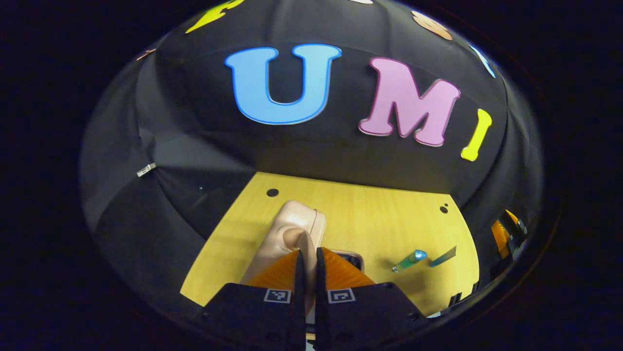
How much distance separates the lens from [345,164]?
1.985 feet

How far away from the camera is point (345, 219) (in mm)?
553

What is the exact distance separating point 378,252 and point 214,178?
2.552 ft

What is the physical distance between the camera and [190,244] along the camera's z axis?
0.527 metres

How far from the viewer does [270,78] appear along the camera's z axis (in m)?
0.348

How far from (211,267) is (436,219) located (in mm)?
915

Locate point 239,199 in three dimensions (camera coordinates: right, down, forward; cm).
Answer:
(-30.9, 9.6, 59.3)

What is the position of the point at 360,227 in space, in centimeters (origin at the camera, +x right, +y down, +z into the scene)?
(16.4, 19.7, 52.3)

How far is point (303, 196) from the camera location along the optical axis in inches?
25.05

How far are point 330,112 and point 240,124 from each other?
308 millimetres

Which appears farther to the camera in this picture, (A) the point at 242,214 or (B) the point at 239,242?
(A) the point at 242,214

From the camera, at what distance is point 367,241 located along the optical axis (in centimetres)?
47.5

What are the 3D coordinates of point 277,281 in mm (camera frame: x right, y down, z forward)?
(-25, 75, 80)

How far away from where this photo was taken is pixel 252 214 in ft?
1.762

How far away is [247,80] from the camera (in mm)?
344

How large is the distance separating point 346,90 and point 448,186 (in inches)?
30.19

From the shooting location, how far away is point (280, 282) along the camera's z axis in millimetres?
78

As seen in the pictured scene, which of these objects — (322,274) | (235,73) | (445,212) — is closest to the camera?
(322,274)

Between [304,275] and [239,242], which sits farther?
[239,242]

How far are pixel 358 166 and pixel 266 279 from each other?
577 millimetres

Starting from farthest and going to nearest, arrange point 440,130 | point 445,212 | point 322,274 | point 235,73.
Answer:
point 445,212 → point 440,130 → point 235,73 → point 322,274

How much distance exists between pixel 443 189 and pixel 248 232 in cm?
95.0

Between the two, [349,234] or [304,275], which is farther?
[349,234]
